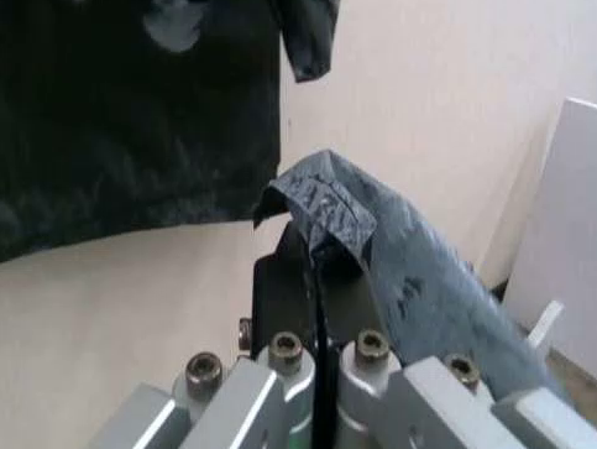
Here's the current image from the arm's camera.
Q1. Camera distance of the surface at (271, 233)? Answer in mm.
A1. 502 millimeters

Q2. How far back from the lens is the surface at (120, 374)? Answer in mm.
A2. 429 millimeters

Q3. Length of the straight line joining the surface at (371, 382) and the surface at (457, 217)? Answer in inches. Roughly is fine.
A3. 30 inches

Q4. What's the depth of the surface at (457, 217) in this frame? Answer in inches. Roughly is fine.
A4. 31 inches

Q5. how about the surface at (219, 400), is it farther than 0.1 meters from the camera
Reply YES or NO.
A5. NO

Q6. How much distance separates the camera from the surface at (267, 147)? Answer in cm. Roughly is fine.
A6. 38 centimeters

